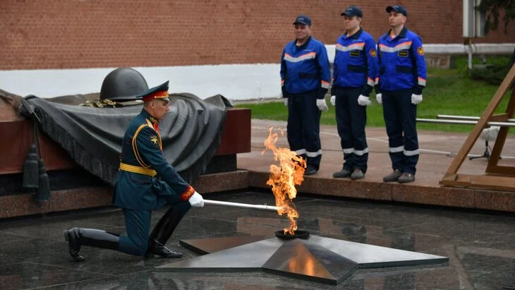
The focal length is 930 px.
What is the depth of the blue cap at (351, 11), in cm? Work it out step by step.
Edge pixels: (340, 13), (363, 15)
Physical size ≈ 25.1 cm
Size in the image = √((363 − 340)² + (15 − 13)²) = 23 px
Distance = focal length × physical size ÷ size in the image = 930 × 25.1 ÷ 23 = 1014.9 cm
